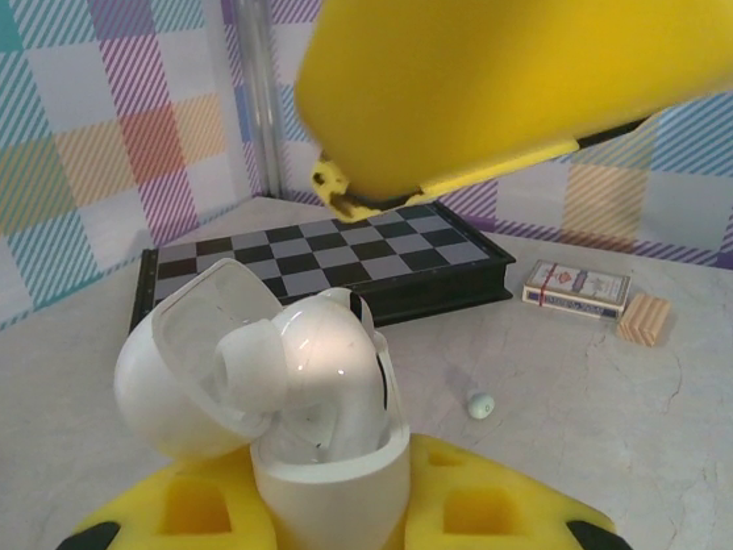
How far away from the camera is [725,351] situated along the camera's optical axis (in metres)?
0.435

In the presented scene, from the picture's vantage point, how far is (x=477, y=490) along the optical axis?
0.224 feet

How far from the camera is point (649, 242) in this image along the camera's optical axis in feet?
2.138

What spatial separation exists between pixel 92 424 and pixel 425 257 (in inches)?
12.96

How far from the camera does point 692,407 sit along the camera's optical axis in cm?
38.1

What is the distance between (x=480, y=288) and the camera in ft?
1.677

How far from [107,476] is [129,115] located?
0.468 meters

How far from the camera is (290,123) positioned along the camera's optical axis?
83.3 centimetres

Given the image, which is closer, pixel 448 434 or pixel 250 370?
pixel 250 370

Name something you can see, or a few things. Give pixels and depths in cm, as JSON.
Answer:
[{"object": "card deck", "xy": [575, 286], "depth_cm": 50.1}, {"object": "white charging case", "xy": [327, 480], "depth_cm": 5.8}, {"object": "mint earbud", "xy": [482, 405], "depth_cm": 37.3}, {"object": "wooden block", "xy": [644, 320], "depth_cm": 45.9}]

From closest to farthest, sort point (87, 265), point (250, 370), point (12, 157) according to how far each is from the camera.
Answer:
1. point (250, 370)
2. point (12, 157)
3. point (87, 265)

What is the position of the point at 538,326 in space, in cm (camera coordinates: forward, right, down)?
(47.8, 15.6, 4.7)

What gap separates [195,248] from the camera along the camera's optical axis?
566 millimetres

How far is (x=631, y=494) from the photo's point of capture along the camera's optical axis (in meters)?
0.318

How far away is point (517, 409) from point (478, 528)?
0.336 m

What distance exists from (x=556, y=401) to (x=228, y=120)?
632 mm

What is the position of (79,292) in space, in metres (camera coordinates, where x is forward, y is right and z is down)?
(0.577, -0.331, 0.021)

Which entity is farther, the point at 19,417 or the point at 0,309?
the point at 0,309
